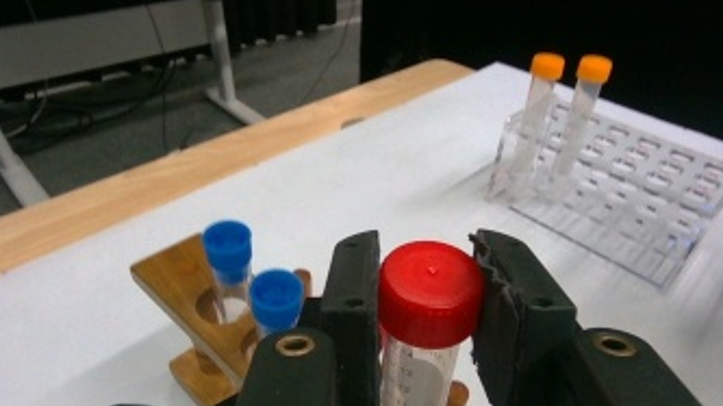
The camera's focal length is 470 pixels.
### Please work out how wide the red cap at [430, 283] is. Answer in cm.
1.9 cm.

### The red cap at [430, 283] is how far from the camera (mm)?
84 mm.

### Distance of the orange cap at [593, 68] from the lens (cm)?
32.3 cm.

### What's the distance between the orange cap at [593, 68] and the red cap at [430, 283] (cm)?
30.7 cm.

